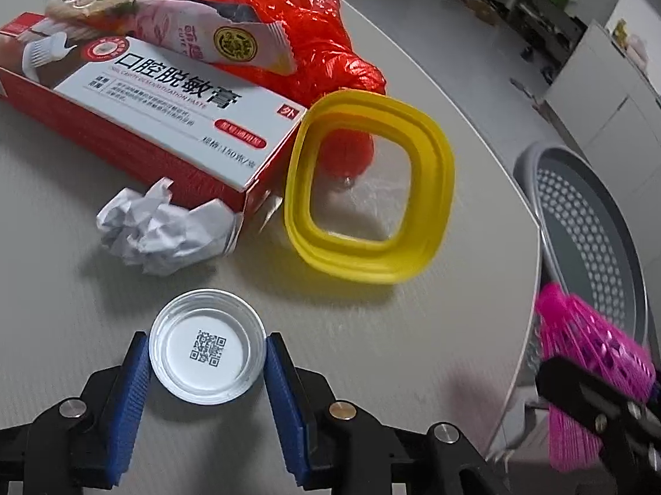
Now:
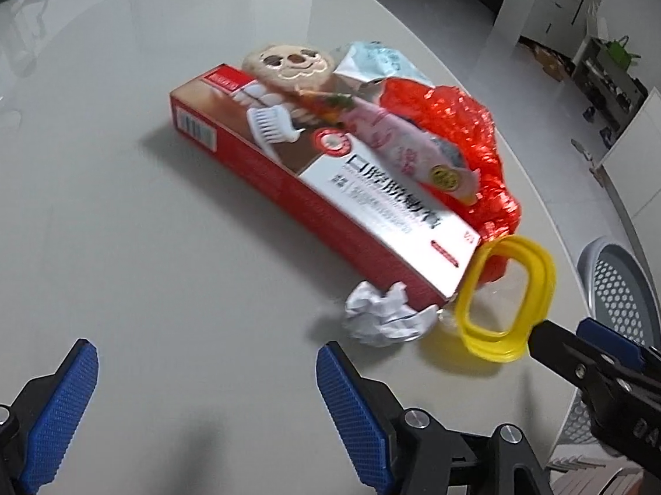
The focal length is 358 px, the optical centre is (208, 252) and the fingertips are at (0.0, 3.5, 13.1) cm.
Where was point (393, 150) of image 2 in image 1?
[174, 36]
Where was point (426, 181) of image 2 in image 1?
[217, 58]
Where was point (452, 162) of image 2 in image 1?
[235, 20]
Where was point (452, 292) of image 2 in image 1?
[254, 180]
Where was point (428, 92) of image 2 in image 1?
out of view
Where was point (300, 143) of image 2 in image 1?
[68, 59]
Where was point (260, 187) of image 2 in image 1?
[44, 120]
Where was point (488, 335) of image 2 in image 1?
[357, 247]
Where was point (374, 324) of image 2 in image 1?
[129, 238]
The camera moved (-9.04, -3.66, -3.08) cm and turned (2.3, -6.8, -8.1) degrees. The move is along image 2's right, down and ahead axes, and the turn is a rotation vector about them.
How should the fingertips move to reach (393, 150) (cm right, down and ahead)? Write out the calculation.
Same point in image 1: (174, 36)
Lens distortion: too large to triangulate
Estimated depth ≈ 18.0 cm
Right of the camera ≈ 10.6 cm
Down from the camera ≈ -5.9 cm
Offset = (right, down, depth) − fingertips = (10.6, -5.9, 18.0) − (0.0, 3.5, 13.1) = (10.6, -9.4, 4.9) cm
Would closing now pinch that exact spot? no
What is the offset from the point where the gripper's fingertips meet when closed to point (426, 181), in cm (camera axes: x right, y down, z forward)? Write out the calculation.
Same point in image 1: (217, 58)
Lens distortion: too large to triangulate
Estimated depth ≈ 17.3 cm
Right of the camera ≈ 12.4 cm
Down from the camera ≈ -4.0 cm
Offset = (right, down, depth) − fingertips = (12.4, -4.0, 17.3) − (0.0, 3.5, 13.1) = (12.4, -7.5, 4.2) cm
Would closing now pinch that exact spot? no
